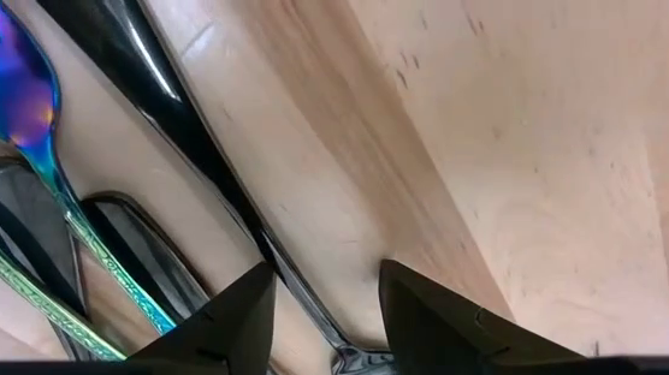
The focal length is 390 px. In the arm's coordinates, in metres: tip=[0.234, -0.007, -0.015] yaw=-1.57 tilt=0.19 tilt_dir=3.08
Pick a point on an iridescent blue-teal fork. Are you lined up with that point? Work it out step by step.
Iridescent blue-teal fork: at (13, 132)
Going straight down, the gripper lands at: (337, 282)
Error right in the image ≈ -0.069 m
Error up in the image ≈ 0.046 m
Image right, in the arm's axes = (cos(yaw), sin(yaw)) = (cos(-1.57), sin(-1.57)) = (0.001, -1.000)
Image up, in the arm's axes = (-sin(yaw), cos(yaw)) = (1.000, 0.001)
Move = error right × image right + error up × image up = -0.069 × (0.001, -1.000) + 0.046 × (1.000, 0.001) = (0.046, 0.069) m
New position = tip + move = (0.234, -0.007) + (0.046, 0.069) = (0.280, 0.062) m
Length of the move = √(0.046² + 0.069²) = 0.083 m
Lined up (within 0.02 m)? 0.083 ≥ 0.02, so no
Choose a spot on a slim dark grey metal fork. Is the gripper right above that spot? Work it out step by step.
Slim dark grey metal fork: at (300, 290)
Going straight down, the gripper lands at: (337, 282)
Error right in the image ≈ -0.010 m
Error up in the image ≈ -0.002 m
Image right, in the arm's axes = (cos(yaw), sin(yaw)) = (cos(-1.57), sin(-1.57)) = (0.001, -1.000)
Image up, in the arm's axes = (-sin(yaw), cos(yaw)) = (1.000, 0.001)
Move = error right × image right + error up × image up = -0.010 × (0.001, -1.000) + (-0.002) × (1.000, 0.001) = (-0.002, 0.010) m
New position = tip + move = (0.234, -0.007) + (-0.002, 0.010) = (0.232, 0.003) m
Length of the move = √((-0.002)² + 0.010²) = 0.010 m
Lined up (within 0.02 m)? 0.010 < 0.02, so yes
